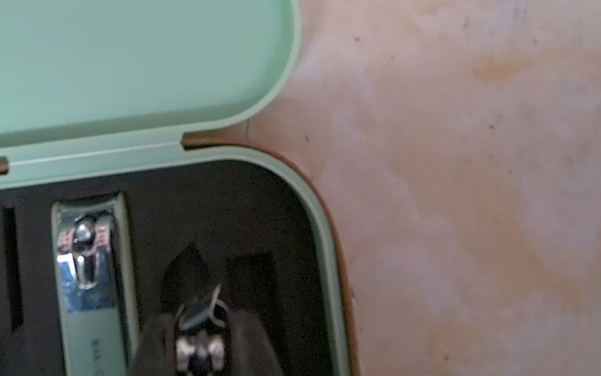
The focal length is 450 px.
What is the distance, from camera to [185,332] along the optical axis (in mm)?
97

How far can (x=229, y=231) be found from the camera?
12.2cm

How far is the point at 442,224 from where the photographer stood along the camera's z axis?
14.6 centimetres

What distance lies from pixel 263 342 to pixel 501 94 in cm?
10.1

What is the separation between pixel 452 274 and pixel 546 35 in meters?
0.072

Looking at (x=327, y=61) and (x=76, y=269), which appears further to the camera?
(x=327, y=61)

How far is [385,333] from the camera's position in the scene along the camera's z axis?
14.4 centimetres

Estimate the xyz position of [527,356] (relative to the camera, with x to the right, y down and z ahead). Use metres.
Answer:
(0.060, 0.041, 0.154)

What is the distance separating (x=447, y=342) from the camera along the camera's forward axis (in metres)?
0.149

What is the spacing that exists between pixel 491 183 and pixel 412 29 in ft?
0.155

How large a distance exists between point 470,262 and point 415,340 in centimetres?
2.6

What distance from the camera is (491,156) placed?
0.148 metres

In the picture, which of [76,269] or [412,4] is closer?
[76,269]

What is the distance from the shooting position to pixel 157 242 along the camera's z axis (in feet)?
0.387

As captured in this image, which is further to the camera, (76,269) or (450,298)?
(450,298)

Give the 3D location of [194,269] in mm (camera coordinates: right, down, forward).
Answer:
(-28, 20, 121)

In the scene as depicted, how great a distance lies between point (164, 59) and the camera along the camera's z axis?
0.122 meters

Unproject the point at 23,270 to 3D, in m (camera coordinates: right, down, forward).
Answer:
(-0.071, 0.021, 0.109)

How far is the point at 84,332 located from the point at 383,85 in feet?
0.341

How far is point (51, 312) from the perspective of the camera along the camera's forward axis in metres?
0.112
